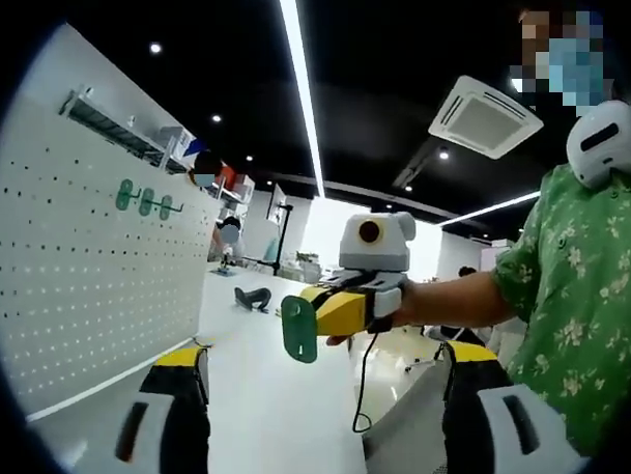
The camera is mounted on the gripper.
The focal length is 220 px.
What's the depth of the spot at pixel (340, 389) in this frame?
41.3 cm, roughly.

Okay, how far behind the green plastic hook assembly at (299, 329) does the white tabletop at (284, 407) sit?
The white tabletop at (284, 407) sits 19.9 cm further back.

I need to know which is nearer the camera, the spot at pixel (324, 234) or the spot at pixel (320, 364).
The spot at pixel (320, 364) is nearer.

